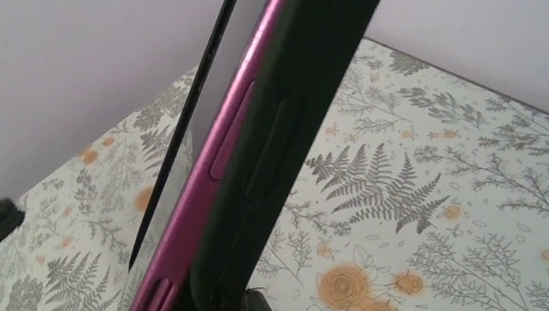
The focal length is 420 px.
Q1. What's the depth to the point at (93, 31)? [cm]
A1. 65.7

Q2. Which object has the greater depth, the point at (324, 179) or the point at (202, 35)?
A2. point at (202, 35)

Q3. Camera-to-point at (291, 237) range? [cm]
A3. 44.4

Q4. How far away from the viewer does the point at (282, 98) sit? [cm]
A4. 6.3

